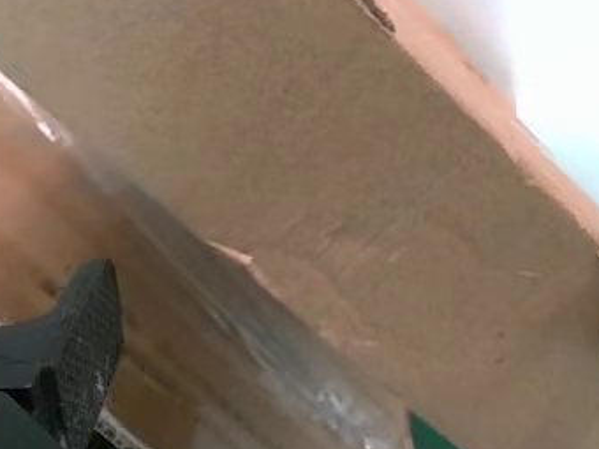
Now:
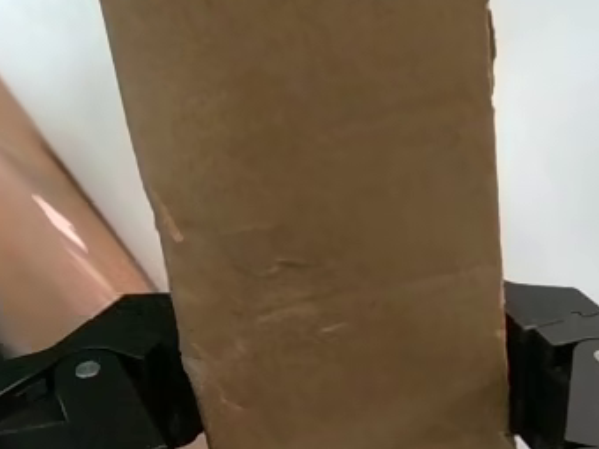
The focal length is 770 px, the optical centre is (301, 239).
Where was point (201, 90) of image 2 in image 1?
moved
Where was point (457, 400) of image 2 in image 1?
moved
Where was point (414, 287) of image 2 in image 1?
moved
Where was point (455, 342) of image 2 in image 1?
moved
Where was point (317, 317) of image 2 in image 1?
moved
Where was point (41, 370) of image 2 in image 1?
on the gripper
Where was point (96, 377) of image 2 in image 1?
on the gripper
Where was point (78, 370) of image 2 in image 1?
on the gripper
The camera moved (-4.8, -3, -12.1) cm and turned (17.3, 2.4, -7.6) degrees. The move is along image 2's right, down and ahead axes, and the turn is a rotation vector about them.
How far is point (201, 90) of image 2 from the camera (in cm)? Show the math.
In image 1: it moved, so can't triangulate
Estimated depth: about 10.8 cm
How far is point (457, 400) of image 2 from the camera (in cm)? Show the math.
In image 1: it moved, so can't triangulate
Estimated depth: about 12.7 cm
